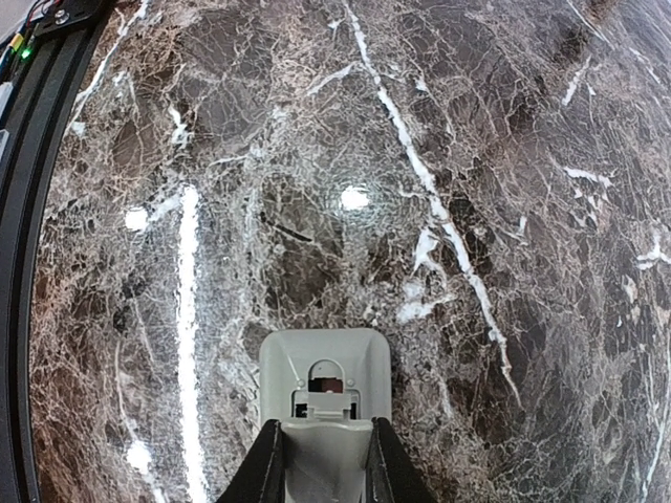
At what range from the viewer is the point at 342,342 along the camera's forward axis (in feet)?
0.411

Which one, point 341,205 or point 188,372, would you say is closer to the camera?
point 188,372

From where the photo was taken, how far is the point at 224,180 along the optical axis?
16.5 centimetres

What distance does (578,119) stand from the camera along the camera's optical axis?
0.601ft

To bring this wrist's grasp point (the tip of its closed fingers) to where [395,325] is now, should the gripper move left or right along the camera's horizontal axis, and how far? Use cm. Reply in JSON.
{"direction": "right", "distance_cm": 2.9}

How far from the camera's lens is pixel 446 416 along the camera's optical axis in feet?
0.449

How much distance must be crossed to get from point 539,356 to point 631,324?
0.233 ft

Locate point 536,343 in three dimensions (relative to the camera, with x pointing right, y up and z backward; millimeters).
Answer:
(99, -43, -145)

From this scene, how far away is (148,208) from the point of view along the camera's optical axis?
0.161 m

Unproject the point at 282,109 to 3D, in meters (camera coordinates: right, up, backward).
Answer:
(-0.023, 0.075, -0.177)

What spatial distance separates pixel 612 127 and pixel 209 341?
0.281 m

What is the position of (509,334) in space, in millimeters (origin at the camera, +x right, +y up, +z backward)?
(84, -38, -147)

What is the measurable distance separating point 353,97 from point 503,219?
100 millimetres

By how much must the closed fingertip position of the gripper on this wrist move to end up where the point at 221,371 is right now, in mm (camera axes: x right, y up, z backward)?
(-44, 2, -47)

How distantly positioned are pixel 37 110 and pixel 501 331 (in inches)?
12.27

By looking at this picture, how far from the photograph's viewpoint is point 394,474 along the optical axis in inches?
2.48

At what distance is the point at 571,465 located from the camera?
0.419ft

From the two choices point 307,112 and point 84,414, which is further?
point 307,112

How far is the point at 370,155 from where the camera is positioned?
170mm

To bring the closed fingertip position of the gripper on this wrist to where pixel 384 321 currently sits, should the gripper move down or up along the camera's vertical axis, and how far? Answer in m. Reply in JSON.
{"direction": "up", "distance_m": 0.023}

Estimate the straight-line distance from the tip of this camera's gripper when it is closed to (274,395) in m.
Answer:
0.035

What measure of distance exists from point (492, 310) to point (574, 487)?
4.26 inches

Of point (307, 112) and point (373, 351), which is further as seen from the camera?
point (307, 112)

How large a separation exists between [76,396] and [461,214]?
0.206 metres

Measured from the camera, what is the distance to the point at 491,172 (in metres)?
0.169
